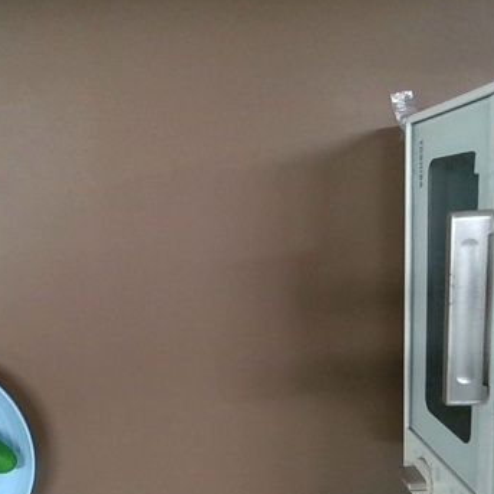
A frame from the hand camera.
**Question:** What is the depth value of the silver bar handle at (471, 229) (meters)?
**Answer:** It's 0.363 meters away.

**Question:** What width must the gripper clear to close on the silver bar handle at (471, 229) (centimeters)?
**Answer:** My estimate is 2.6 centimeters.

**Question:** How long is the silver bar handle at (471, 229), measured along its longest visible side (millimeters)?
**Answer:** I make the silver bar handle at (471, 229) about 133 millimeters.

